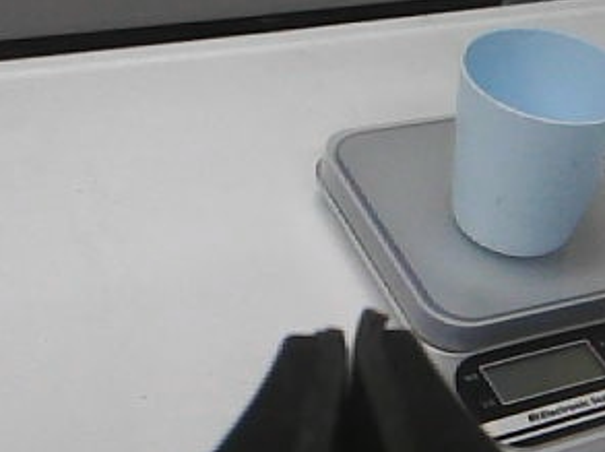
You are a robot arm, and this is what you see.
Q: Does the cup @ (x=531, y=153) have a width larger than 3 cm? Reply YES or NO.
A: YES
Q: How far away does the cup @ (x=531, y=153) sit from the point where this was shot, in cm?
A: 41.6
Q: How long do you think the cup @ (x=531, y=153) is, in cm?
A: 10.1
